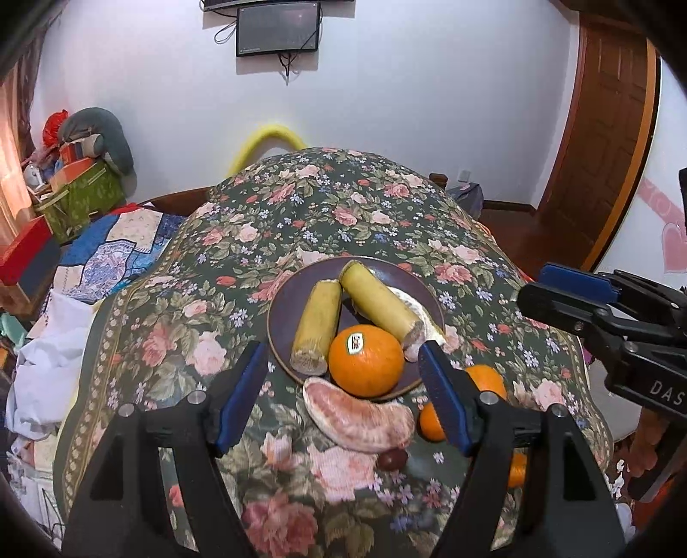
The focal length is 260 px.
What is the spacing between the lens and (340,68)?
1046mm

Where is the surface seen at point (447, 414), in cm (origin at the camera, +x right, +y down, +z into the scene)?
(3.5, 4.7, 7.6)

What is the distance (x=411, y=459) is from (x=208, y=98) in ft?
5.120

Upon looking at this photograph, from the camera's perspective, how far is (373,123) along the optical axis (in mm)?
1298

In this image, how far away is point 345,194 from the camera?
526 mm

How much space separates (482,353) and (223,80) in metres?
1.505

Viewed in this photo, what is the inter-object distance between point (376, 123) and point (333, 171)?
981mm

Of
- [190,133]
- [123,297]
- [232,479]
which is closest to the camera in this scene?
[232,479]

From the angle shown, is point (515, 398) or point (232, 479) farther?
point (515, 398)

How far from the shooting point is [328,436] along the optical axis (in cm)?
19.0

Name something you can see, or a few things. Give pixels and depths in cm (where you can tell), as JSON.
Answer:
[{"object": "pale pomelo segment", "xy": [423, 316]}, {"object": "dark grape", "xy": [392, 458], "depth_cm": 17.2}, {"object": "pink pomelo segment", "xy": [359, 419], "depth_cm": 19.4}, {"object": "dark plate", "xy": [279, 313], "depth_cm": 28.3}, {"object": "stickered orange", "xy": [366, 359], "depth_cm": 20.2}]

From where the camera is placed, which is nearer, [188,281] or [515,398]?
[515,398]

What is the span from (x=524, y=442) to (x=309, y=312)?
0.226 meters

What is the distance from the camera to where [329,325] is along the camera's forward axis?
25.3 cm

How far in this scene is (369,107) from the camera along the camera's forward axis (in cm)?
122.6

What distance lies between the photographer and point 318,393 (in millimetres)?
207

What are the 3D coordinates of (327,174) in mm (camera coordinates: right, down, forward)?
(-38, -230, 560)

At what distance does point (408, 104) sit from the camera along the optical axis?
1.238 meters
